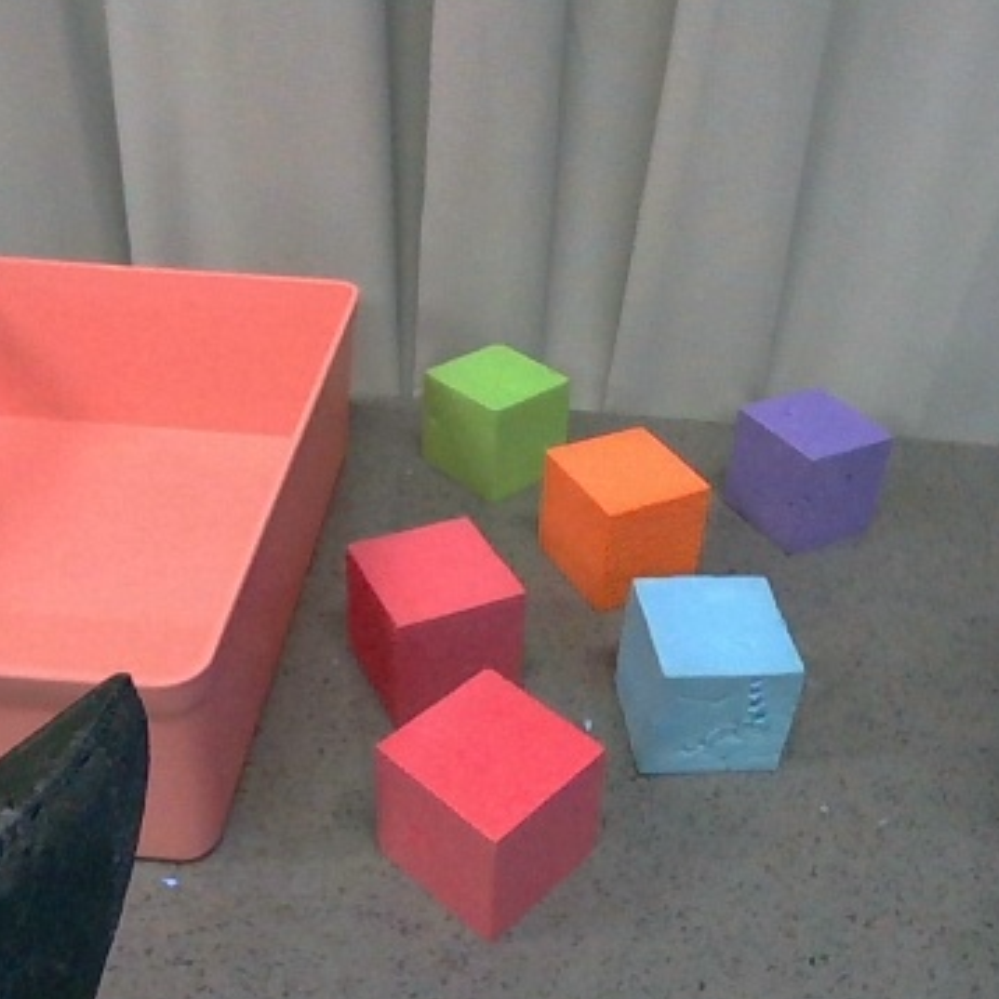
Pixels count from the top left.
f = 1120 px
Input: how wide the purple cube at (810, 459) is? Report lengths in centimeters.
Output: 8.0 cm.
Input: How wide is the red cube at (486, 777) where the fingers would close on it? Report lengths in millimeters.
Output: 83 mm.
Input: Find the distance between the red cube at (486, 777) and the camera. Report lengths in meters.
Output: 0.381 m.
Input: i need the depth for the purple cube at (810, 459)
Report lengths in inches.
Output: 22.4 in.
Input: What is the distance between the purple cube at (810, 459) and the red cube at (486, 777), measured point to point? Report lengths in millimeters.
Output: 275 mm.
